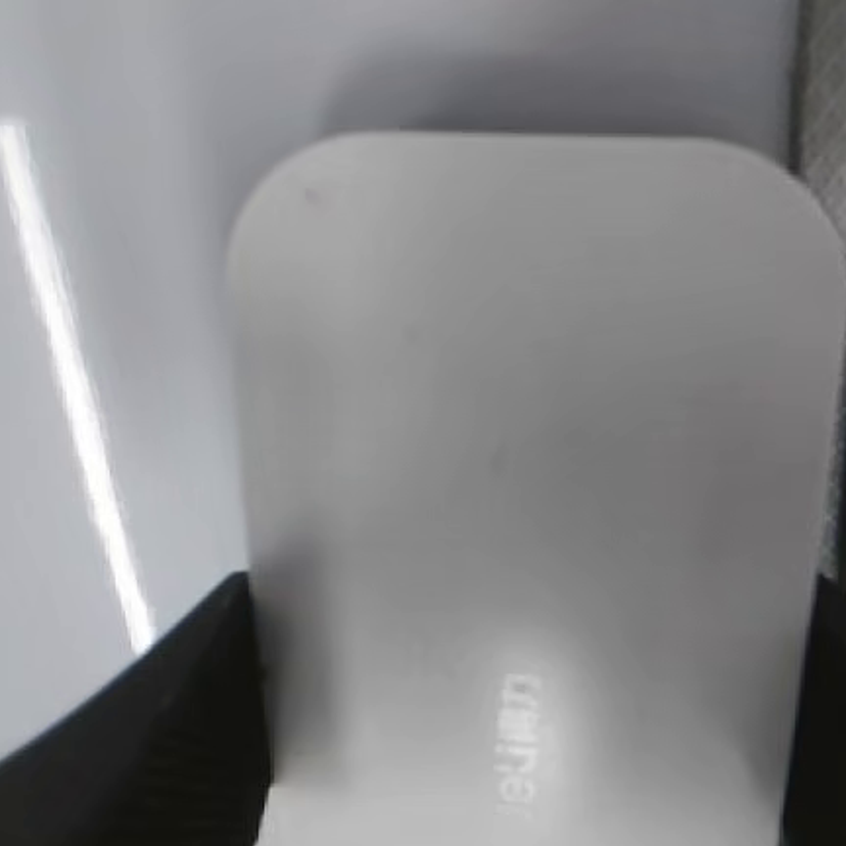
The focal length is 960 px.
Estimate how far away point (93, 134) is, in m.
0.12
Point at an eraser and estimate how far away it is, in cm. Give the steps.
Position in the image: (525, 392)
Edges: (251, 536), (821, 536)
Span in pixels = 821 - 251 = 570 px
Actual span ≈ 6.0 cm
Distance from the camera = focal length * actual span / span in pixels = 960 * 6.0 / 570 = 10.1 cm
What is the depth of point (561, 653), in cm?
10.5
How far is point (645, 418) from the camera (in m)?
0.10
